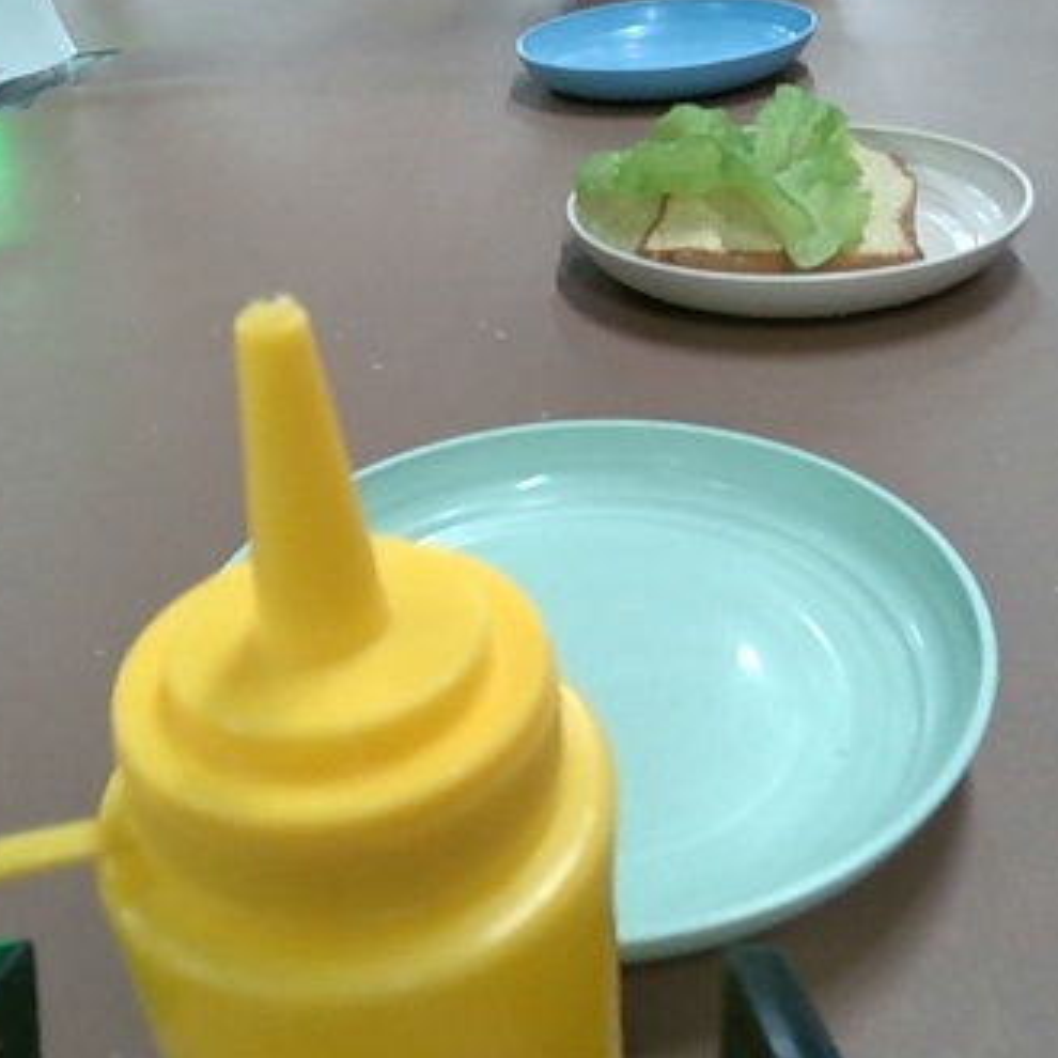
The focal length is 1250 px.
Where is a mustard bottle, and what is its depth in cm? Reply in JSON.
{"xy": [360, 796], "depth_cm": 9.0}
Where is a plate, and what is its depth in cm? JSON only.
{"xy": [774, 636], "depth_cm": 32.4}
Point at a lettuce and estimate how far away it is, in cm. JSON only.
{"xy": [790, 168], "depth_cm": 54.5}
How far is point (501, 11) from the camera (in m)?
1.06
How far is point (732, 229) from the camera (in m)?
0.52
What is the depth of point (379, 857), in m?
0.09
